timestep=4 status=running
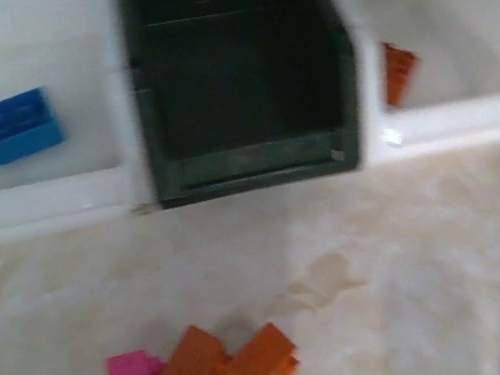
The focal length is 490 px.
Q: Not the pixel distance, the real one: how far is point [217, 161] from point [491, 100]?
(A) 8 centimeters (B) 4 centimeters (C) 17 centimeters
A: (C) 17 centimeters
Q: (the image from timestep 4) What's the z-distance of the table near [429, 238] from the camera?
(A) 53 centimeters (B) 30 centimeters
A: (B) 30 centimeters
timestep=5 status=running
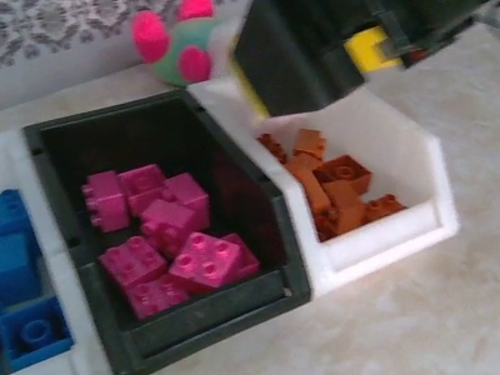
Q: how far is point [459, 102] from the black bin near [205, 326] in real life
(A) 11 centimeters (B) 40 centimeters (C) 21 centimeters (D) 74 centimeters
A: (B) 40 centimeters
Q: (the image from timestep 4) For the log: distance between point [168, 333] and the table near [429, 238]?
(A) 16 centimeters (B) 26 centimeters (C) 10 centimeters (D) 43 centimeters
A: (A) 16 centimeters
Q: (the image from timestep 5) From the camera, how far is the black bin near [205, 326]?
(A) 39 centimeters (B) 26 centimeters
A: (B) 26 centimeters
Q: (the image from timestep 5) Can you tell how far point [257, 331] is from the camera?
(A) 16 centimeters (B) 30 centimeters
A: (B) 30 centimeters
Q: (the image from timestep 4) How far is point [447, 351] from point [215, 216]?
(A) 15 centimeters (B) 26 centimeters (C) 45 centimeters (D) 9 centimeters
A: (A) 15 centimeters
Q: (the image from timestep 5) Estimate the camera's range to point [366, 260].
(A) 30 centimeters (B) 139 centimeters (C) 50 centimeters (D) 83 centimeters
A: (A) 30 centimeters
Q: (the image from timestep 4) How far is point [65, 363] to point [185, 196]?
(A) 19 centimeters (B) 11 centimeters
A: (B) 11 centimeters
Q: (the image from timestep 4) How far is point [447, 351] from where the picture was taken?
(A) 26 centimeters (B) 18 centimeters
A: (A) 26 centimeters
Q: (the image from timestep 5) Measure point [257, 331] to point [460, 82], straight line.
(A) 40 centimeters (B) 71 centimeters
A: (A) 40 centimeters
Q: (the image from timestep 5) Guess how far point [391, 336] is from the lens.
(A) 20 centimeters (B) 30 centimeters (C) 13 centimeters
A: (B) 30 centimeters
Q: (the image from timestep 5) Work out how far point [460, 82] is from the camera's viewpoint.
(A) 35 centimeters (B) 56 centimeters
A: (B) 56 centimeters
